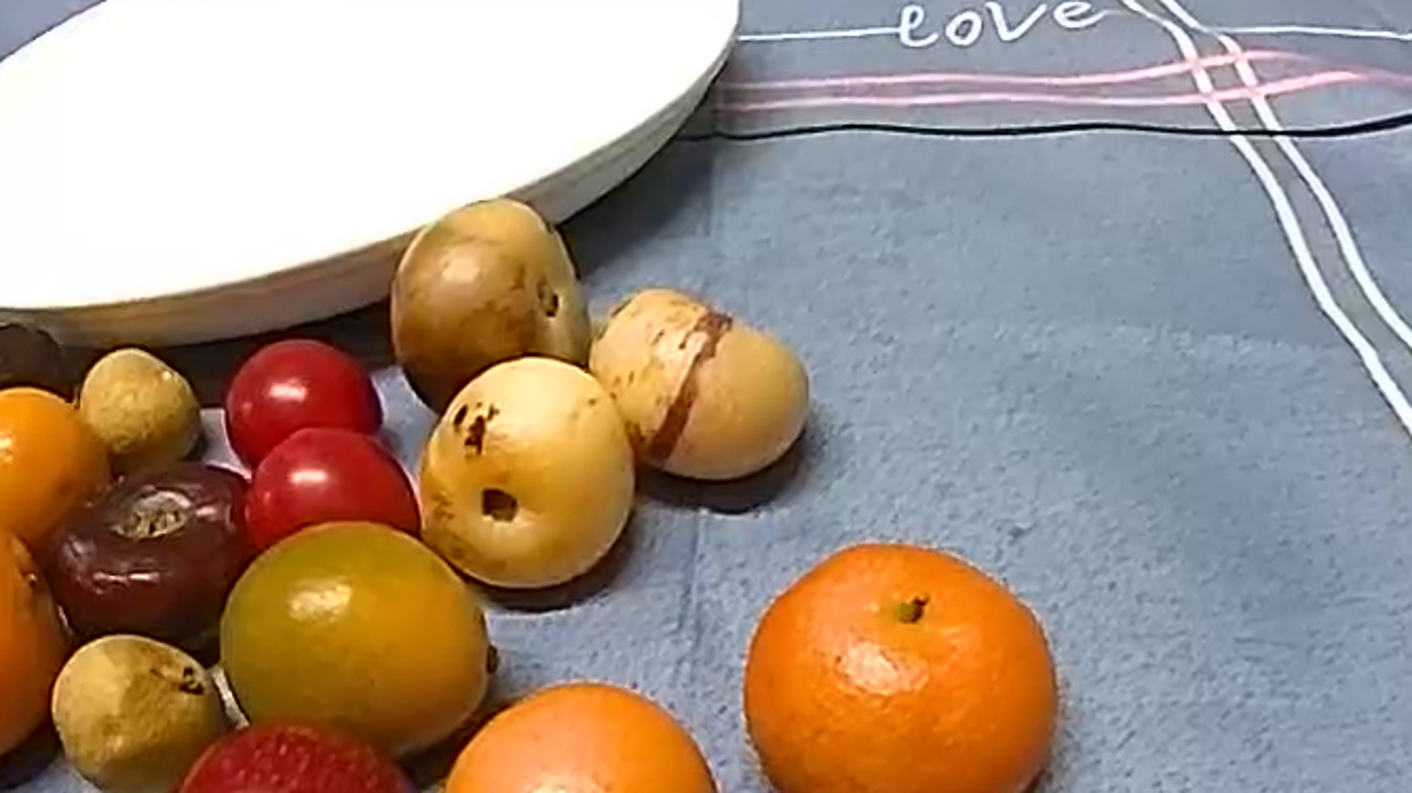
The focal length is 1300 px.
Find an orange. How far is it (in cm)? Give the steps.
Position in the image: (898, 688)
Edges: (743, 695), (1056, 695)
Size in the image = 1056 - 743 = 313 px
True size ≈ 4.2 cm
Distance = focal length · true size / size in the image = 1300 · 4.2 / 313 = 17.4 cm
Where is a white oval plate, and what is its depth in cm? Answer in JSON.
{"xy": [218, 155], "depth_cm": 35.9}
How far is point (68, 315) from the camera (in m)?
0.249
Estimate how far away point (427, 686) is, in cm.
18.3
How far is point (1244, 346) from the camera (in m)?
0.264
